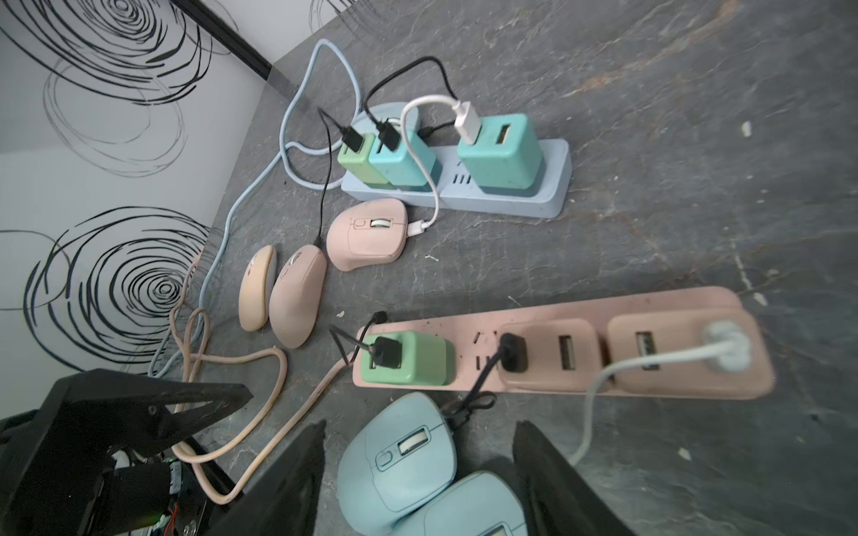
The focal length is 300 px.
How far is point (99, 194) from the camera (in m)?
0.55
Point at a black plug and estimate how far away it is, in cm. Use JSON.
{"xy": [514, 347], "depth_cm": 11.5}
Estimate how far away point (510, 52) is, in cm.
28.5
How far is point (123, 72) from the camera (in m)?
0.57
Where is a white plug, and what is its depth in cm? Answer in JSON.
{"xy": [469, 123], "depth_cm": 16.7}
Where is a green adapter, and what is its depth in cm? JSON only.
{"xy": [427, 365], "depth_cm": 16.5}
